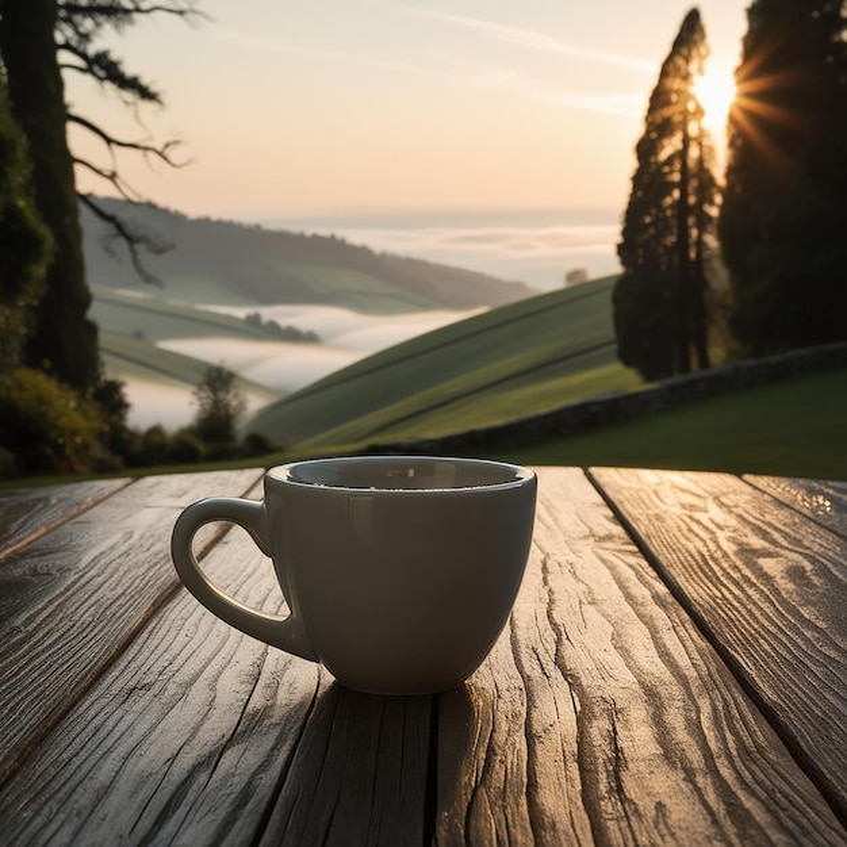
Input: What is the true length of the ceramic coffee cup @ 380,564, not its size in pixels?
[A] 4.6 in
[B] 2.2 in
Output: A
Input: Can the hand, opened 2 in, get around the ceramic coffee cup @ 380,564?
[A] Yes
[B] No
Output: B
